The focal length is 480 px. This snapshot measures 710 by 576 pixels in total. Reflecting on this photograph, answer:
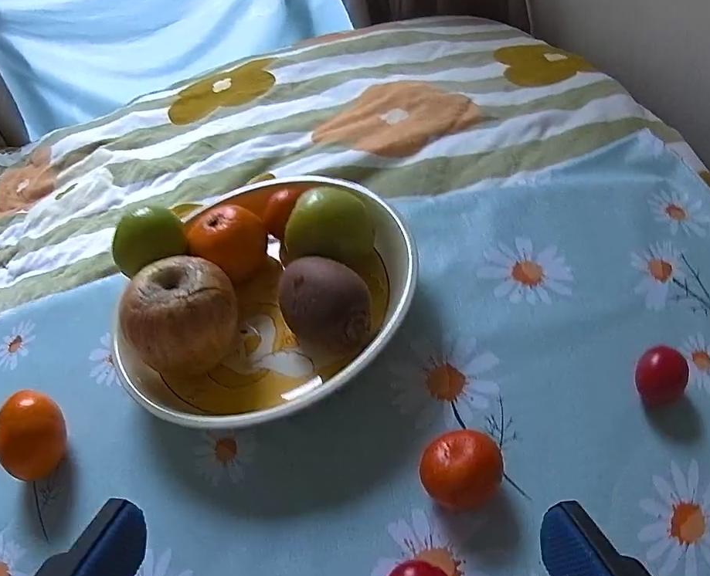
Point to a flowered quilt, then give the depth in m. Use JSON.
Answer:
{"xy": [416, 100], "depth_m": 0.820}

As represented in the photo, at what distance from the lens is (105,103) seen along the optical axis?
1372 mm

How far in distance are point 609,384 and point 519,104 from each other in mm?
677

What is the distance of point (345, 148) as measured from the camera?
2.460ft

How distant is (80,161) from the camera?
3.196 feet

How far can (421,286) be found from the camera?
0.304 metres

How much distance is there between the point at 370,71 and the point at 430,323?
831 millimetres

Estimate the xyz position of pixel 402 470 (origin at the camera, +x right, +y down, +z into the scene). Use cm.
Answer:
(2.4, 9.1, 22.5)

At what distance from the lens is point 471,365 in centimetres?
25.9

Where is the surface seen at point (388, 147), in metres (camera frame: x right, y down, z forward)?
(0.054, -0.222, 0.725)

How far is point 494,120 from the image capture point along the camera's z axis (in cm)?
74.6

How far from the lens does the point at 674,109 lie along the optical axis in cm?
79.3

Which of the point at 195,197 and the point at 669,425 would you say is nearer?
the point at 669,425

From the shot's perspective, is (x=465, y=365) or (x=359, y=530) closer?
(x=359, y=530)

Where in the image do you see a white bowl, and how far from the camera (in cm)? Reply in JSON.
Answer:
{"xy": [404, 278], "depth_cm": 27.1}

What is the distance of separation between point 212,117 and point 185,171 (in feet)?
0.590

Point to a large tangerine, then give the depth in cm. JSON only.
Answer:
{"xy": [29, 434], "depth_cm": 23.4}

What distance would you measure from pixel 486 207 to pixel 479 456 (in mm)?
208

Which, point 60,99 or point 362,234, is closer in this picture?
point 362,234

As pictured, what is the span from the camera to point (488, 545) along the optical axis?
191mm

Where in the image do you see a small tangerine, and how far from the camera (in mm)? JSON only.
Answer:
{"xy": [460, 469], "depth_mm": 191}
